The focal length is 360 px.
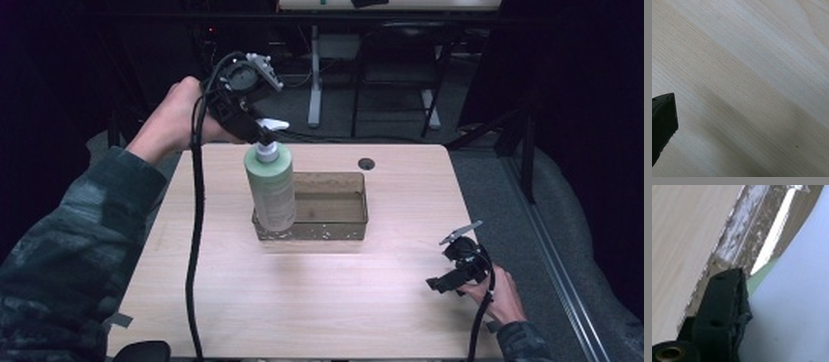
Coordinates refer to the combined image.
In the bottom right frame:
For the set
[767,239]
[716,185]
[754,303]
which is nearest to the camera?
[754,303]

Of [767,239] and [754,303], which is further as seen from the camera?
[767,239]

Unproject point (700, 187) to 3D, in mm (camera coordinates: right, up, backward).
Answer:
(-58, 127, -531)

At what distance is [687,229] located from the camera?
52.5 cm

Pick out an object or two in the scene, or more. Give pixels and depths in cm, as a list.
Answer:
- tray [757, 226]: 46.9 cm

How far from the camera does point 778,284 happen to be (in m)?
0.101

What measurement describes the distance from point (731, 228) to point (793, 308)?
1.108 ft

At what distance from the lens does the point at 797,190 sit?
46.6cm

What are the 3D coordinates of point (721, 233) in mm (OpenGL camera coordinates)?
(-21, 47, -420)

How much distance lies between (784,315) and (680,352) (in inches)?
1.37

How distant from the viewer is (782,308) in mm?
98

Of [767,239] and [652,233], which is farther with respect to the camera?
[652,233]

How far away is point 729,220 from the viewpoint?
1.376ft

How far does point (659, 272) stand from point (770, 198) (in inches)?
7.64

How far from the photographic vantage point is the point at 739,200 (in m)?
0.422

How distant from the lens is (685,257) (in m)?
0.518

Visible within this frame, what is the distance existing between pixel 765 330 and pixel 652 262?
0.457 metres

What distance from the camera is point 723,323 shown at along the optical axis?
0.079 metres
